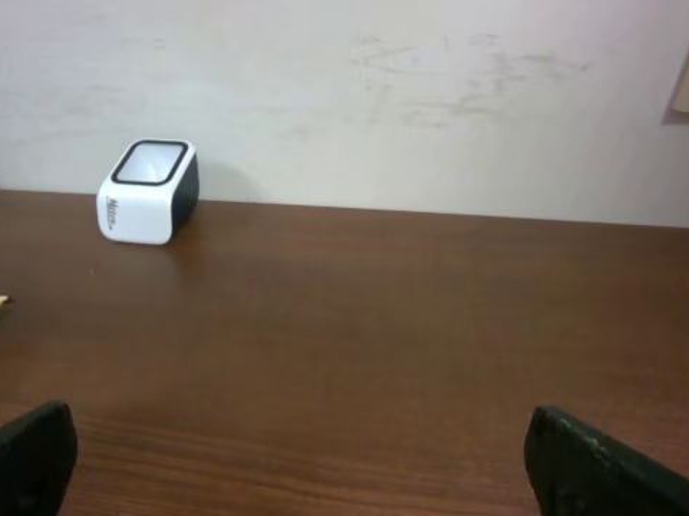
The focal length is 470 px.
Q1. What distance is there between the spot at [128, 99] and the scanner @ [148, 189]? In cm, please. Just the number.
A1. 16.6

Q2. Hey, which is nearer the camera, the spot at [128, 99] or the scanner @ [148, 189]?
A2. scanner @ [148, 189]

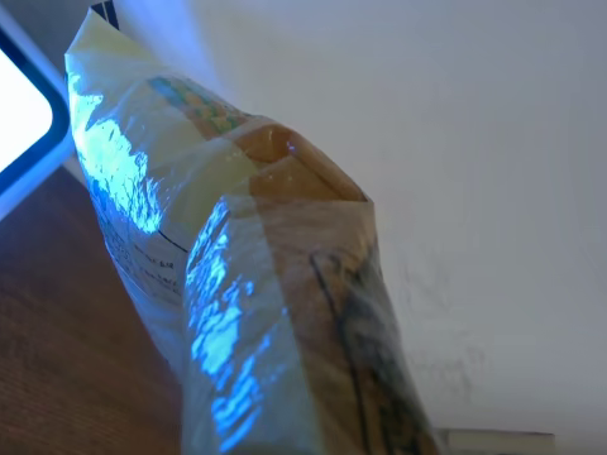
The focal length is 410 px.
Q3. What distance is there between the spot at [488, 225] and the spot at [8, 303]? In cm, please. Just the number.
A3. 28.6

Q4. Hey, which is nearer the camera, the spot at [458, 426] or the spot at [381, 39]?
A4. spot at [381, 39]

